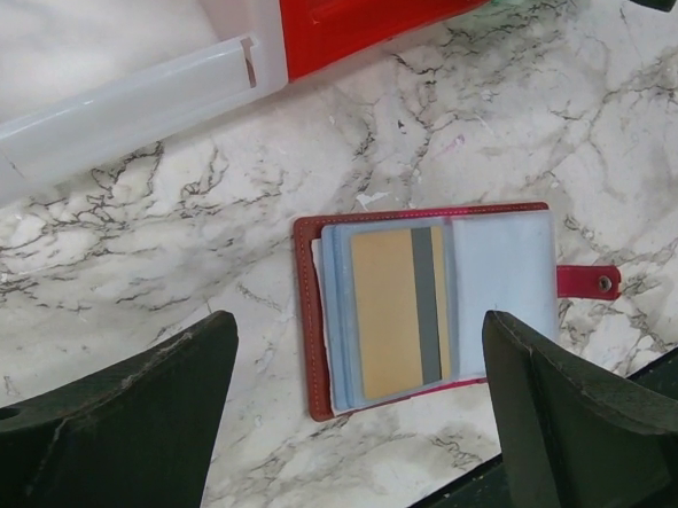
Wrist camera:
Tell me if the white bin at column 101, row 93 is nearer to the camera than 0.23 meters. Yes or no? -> yes
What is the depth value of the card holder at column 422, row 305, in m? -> 0.265 meters
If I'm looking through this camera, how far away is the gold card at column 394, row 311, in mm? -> 258 millimeters
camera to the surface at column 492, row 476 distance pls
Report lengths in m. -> 0.301 meters
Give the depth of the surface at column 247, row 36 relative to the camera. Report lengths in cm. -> 19.1 centimeters
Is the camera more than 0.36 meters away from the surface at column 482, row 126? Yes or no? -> no
